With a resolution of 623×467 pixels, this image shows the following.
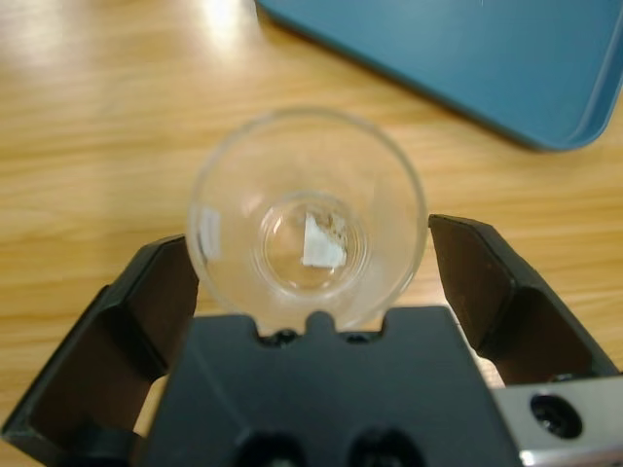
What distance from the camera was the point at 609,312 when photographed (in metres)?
0.165

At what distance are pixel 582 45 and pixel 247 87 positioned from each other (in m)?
0.217

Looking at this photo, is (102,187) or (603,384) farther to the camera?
(102,187)

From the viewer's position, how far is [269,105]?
0.177 meters

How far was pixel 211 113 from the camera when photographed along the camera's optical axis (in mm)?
176

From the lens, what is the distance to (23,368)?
0.163 metres

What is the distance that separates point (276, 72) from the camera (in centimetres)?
17.8

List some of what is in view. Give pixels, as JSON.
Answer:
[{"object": "glass", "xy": [306, 209]}]

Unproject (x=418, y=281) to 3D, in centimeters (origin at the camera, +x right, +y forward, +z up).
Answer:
(5.8, 16.8, -1.7)

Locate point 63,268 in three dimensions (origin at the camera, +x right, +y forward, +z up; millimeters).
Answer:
(-150, 168, -9)

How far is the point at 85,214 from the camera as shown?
17.1 cm

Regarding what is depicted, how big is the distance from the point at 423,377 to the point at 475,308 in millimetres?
54

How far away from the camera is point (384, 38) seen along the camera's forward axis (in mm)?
179

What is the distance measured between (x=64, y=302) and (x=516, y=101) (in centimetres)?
29.5

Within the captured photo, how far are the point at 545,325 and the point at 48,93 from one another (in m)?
0.277

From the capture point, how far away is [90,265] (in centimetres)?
16.8

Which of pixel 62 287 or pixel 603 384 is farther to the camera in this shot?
pixel 62 287
